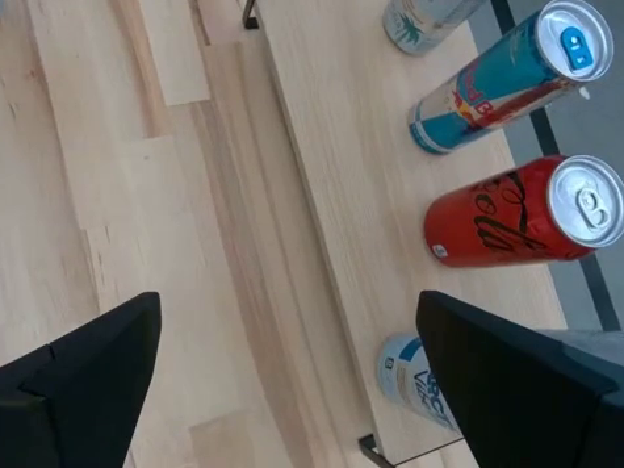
Input: how much left or right till im lined up with the blue can at (551, 55)
Tell me briefly.
Output: Roughly 6.3 inches to the right.
Input: how much left or right till im lined up with the white canned beverage at (405, 375)
Tell me briefly.
Output: Roughly 3.7 inches to the right.
Input: how much left or right till im lined up with the white can at (422, 16)
Tell me briefly.
Output: Roughly 4.8 inches to the right.
Input: how much left or right till im lined up with the red can at (544, 212)
Tell me briefly.
Output: Roughly 6.1 inches to the right.
